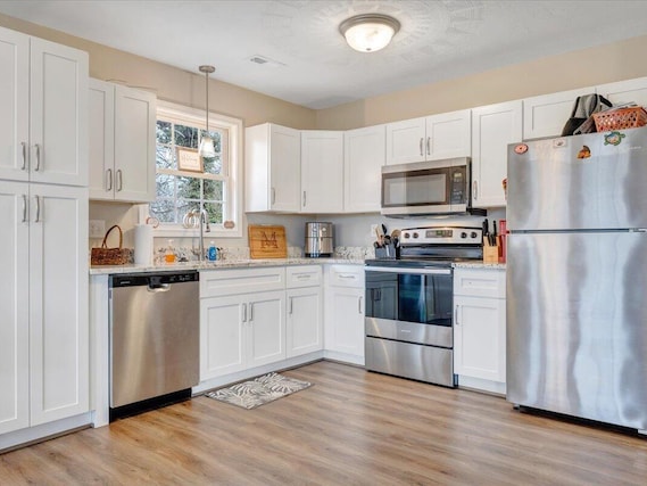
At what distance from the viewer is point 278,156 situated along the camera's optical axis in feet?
14.4

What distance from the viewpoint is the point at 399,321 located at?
12.6 ft

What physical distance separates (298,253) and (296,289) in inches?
34.8

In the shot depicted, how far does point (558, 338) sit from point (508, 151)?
3.90 ft

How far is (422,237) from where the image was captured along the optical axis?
13.9ft

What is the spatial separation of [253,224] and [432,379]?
211 cm

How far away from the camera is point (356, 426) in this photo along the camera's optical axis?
9.25ft

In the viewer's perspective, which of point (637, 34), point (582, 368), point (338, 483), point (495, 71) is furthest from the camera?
point (495, 71)

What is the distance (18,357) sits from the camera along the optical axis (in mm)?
2473

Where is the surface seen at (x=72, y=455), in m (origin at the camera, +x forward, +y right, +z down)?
(2.43, -1.27, 1.07)

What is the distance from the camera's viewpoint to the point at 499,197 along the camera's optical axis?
371 cm

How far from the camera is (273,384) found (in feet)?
11.9

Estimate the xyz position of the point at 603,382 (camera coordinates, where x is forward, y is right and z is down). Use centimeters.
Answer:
(276, 159, 80)

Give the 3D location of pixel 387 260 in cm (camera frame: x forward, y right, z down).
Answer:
(395, 52, 14)

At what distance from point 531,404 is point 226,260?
2597mm

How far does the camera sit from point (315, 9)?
9.75 ft

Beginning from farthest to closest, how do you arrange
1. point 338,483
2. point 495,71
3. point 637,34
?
1. point 495,71
2. point 637,34
3. point 338,483

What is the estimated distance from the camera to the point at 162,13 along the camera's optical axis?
2996 mm

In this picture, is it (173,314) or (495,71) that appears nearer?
(173,314)

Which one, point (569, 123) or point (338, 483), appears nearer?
point (338, 483)

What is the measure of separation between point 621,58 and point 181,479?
3883 millimetres

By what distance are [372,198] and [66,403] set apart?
114 inches

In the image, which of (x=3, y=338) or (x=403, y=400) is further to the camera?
(x=403, y=400)
